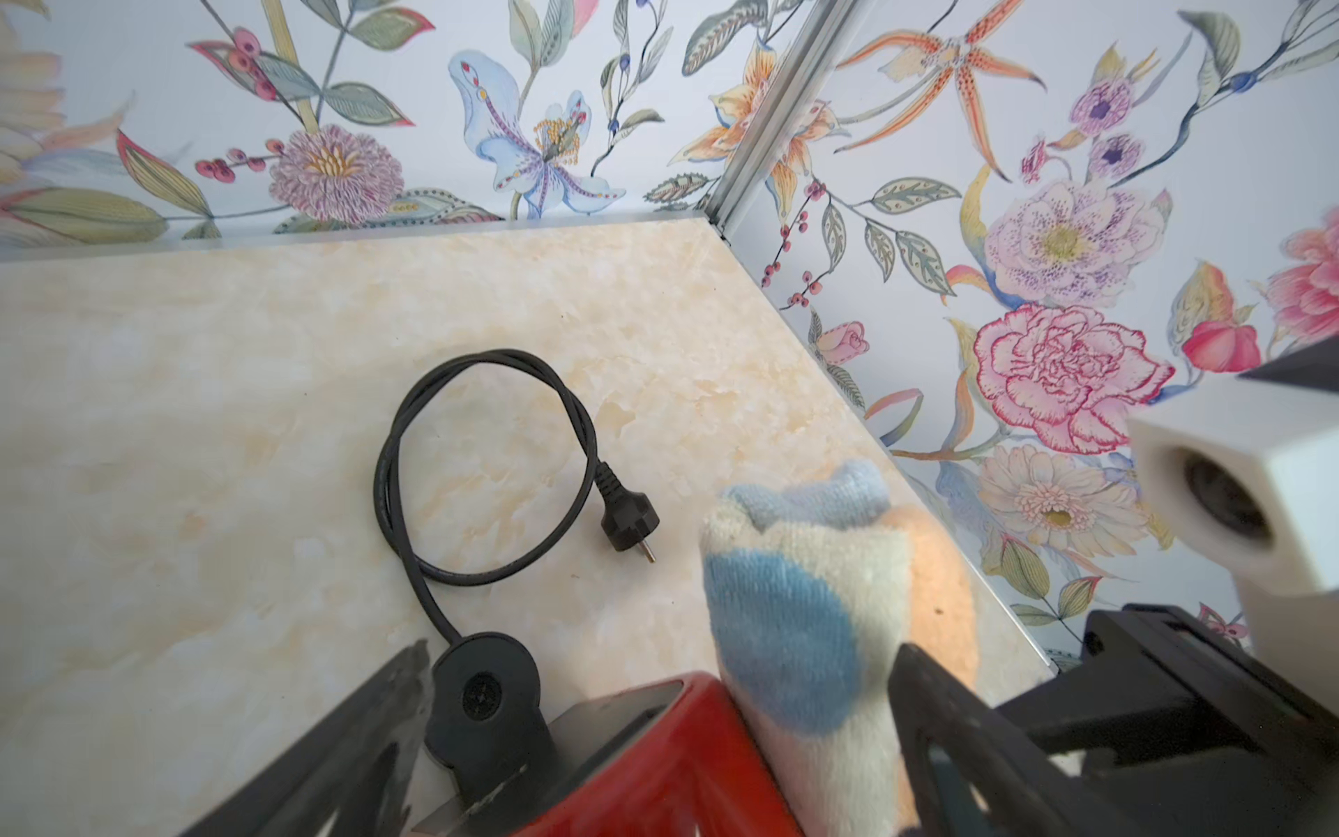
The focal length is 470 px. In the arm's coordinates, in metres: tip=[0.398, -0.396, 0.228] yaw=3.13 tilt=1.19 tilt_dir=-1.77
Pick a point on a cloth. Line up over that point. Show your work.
Cloth: pixel (805, 616)
Going straight down, the gripper lands at: (499, 754)
Offset right in the image: about 0.026 m
Offset up in the image: about 0.009 m
Image right, in the arm's axes = (cos(yaw), sin(yaw)) = (cos(3.13), sin(3.13)) = (-1.000, 0.012)
Image up, in the arm's axes = (-sin(yaw), cos(yaw)) = (-0.012, -1.000)
Move = offset right * image right + offset up * image up = 0.026 * (-1.000, 0.012) + 0.009 * (-0.012, -1.000) = (-0.026, -0.009) m
Target = tip + move = (0.398, -0.396) + (-0.026, -0.009) = (0.372, -0.405) m
Length of the move = sqrt((-0.026)^2 + (-0.009)^2) = 0.028 m
Already lined up (within 0.02 m)? 0.028 >= 0.02, so no
